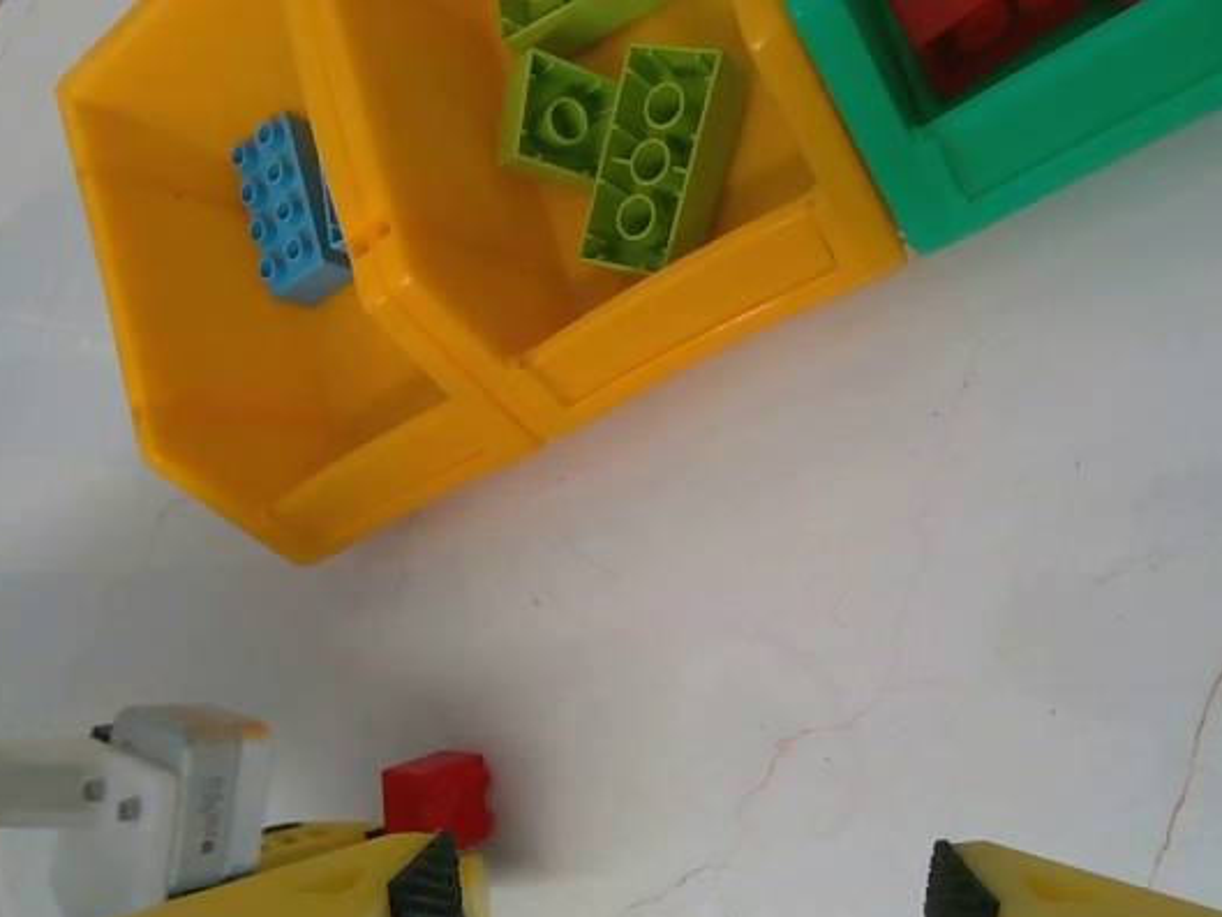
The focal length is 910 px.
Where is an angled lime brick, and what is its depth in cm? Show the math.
Position in the image: (677, 109)
Opposite edges: (607, 146), (724, 172)
Size in pixels = √((724 - 607)² + (172 - 146)²) = 120 px
True size ≈ 3.6 cm
Distance = focal length · true size / size in pixels = 910 · 3.6 / 120 = 27.3 cm
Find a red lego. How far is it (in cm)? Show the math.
Position in the image: (437, 791)
Opposite edges: (384, 800), (486, 800)
Size in pixels = 486 - 384 = 102 px
True size ≈ 3.5 cm
Distance = focal length · true size / size in pixels = 910 · 3.5 / 102 = 31.2 cm
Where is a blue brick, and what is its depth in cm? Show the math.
Position in the image: (282, 190)
Opposite edges: (262, 125), (315, 304)
Size in pixels = √((315 - 262)² + (304 - 125)²) = 187 px
True size ≈ 6.9 cm
Distance = focal length · true size / size in pixels = 910 · 6.9 / 187 = 33.6 cm
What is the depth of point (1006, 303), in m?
0.24
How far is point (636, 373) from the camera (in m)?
0.26
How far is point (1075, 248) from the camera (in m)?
0.23
